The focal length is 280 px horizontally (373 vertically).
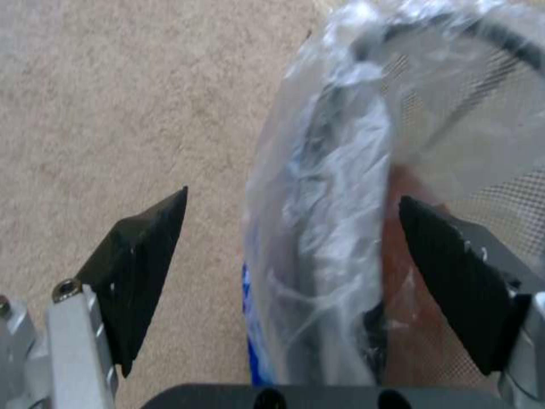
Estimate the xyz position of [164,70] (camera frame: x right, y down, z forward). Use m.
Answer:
(-0.154, -0.142, 0.394)

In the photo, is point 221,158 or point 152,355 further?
point 221,158

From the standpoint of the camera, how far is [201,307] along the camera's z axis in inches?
12.56

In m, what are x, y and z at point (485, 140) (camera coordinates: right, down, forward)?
(0.147, -0.033, 0.190)

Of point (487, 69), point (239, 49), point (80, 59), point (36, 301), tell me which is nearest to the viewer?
point (487, 69)

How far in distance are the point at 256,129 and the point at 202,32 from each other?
148mm

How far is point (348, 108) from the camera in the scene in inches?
4.72

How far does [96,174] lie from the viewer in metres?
0.327

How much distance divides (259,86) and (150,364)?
1.039 feet

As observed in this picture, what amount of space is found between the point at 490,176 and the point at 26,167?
0.447 metres

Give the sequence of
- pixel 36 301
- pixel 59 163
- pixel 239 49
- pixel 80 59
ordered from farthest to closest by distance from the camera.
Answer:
pixel 239 49 → pixel 80 59 → pixel 59 163 → pixel 36 301

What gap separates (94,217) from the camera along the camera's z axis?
1.026 feet

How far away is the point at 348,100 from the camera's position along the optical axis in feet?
0.392

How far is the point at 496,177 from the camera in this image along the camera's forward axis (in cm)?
19.8

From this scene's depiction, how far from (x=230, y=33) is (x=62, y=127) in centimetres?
25.8

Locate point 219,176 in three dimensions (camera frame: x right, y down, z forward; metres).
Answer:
(-0.070, -0.027, 0.370)

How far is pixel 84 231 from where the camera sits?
1.003 ft

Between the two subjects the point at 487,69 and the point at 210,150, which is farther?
the point at 210,150

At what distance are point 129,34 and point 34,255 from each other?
0.253 meters

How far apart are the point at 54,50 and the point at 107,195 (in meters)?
0.175

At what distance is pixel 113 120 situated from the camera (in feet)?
1.163

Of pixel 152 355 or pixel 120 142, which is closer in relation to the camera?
pixel 152 355

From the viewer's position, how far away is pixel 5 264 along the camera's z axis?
0.909ft
